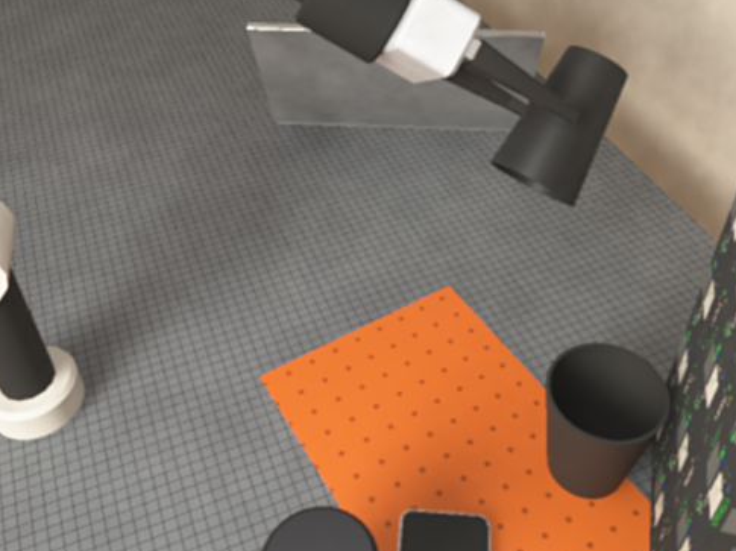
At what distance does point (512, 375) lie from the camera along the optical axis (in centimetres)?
73.9

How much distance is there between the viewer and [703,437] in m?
0.507

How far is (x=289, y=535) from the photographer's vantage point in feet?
1.726

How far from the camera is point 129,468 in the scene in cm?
68.7

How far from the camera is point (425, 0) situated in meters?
0.539

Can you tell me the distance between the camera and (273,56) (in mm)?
873

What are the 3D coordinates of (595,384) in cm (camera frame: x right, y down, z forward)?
(18.4, 8.7, 66.0)

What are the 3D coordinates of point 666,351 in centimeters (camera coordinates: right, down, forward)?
(27.9, 7.0, 75.6)

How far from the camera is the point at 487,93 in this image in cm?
66.5

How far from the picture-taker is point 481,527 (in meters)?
0.634

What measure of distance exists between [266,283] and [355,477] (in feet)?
0.773
